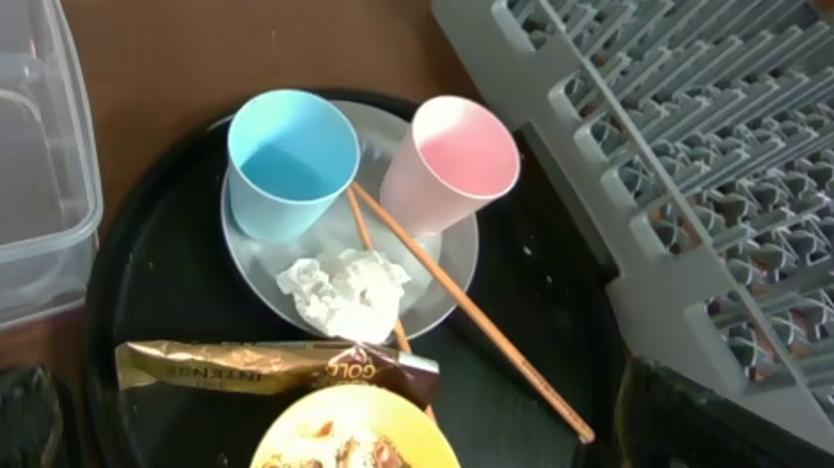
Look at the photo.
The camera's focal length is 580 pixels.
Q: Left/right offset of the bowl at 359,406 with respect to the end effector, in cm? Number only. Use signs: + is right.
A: +1.0
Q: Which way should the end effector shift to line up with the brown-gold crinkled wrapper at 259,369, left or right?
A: left
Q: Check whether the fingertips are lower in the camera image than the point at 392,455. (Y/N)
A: N.
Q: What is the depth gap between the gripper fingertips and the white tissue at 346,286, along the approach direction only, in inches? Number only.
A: 8.4
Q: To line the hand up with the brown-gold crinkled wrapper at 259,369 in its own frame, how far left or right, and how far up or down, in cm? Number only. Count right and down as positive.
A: -4.4, +15.4
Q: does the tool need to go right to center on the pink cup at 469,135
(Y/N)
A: Y.
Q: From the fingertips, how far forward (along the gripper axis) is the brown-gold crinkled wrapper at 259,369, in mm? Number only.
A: 167
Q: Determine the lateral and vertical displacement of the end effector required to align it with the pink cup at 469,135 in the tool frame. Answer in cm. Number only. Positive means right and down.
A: +8.8, +7.0
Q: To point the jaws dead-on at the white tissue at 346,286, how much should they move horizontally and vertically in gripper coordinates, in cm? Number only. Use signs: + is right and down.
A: +0.3, +13.2
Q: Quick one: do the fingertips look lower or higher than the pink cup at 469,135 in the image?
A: Lower.
